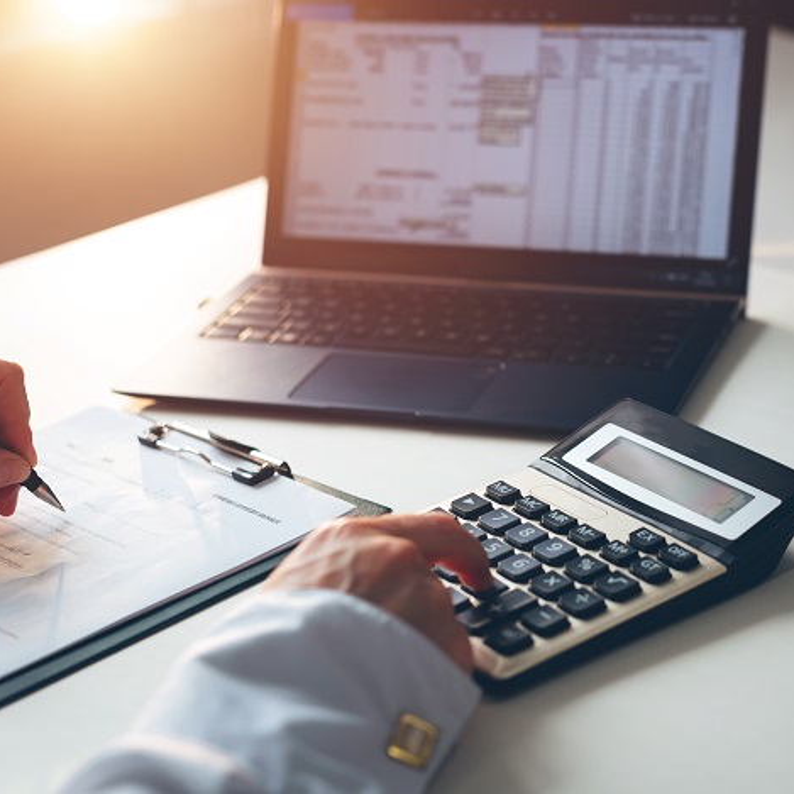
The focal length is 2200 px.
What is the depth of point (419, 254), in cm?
130.4
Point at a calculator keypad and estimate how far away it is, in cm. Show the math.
Pixel: (561, 571)
Edges: (442, 578), (720, 564)
Size in the image = √((720 - 442)² + (578 - 564)²) = 278 px
Physical size ≈ 12.0 cm
Distance = focal length × physical size / size in the image = 2200 × 12.0 / 278 = 95.0 cm
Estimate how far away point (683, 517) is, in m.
0.989
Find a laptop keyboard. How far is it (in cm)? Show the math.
Pixel: (459, 320)
Edges: (215, 317), (686, 334)
Size in the image = √((686 - 215)² + (334 - 317)²) = 471 px
Physical size ≈ 26.5 cm
Distance = focal length × physical size / size in the image = 2200 × 26.5 / 471 = 123.8 cm
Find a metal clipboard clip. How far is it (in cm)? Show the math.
Pixel: (220, 444)
Edges: (144, 430), (293, 476)
Size in the image = √((293 - 144)² + (476 - 430)²) = 156 px
Physical size ≈ 7.6 cm
Distance = focal length × physical size / size in the image = 2200 × 7.6 / 156 = 107.2 cm
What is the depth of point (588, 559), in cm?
96.0
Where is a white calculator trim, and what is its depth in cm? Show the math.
Pixel: (662, 501)
Edges: (573, 447), (762, 518)
Size in the image = √((762 - 573)² + (518 - 447)²) = 202 px
Physical size ≈ 9.1 cm
Distance = focal length × physical size / size in the image = 2200 × 9.1 / 202 = 99.1 cm
